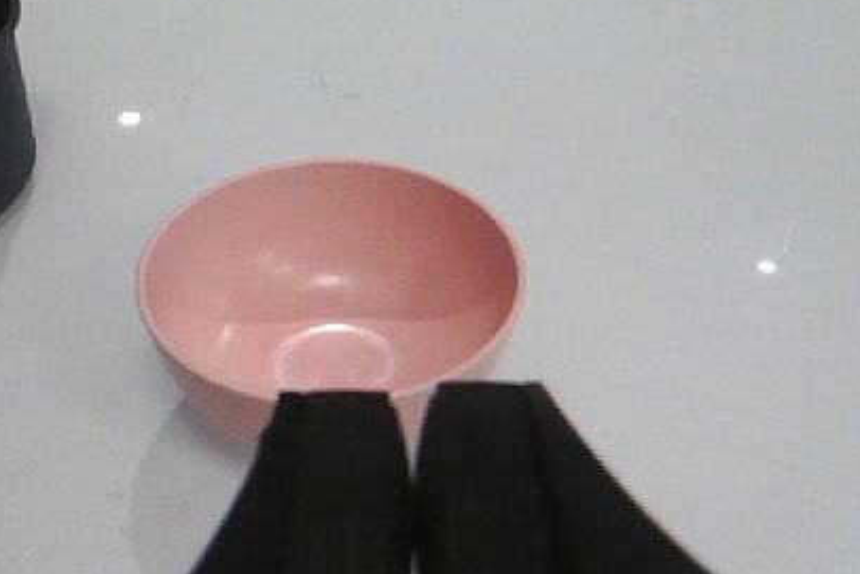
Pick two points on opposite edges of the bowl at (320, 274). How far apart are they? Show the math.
Physical span ≈ 12.9 cm
Edge pixels: (140, 304), (522, 294)
Span in the image = √((522 − 140)² + (304 − 294)²) = 382 px
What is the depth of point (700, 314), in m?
0.436
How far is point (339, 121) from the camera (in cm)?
55.7
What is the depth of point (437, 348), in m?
0.390
